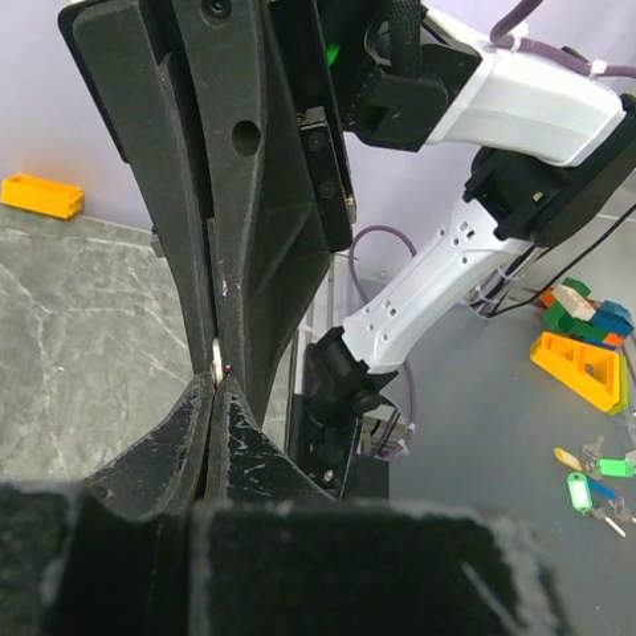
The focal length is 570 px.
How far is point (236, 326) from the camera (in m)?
0.15
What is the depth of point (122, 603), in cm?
4.8
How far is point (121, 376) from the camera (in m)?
0.70
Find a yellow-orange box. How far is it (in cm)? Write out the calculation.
Pixel: (39, 195)
Edge pixels: (1, 186), (81, 205)
Apparent size = √((81 − 1)² + (205 − 186)²) = 82 px
True size ≈ 11.2 cm
Depth = focal length × true size ÷ apparent size = 570 × 11.2 ÷ 82 = 77.9 cm
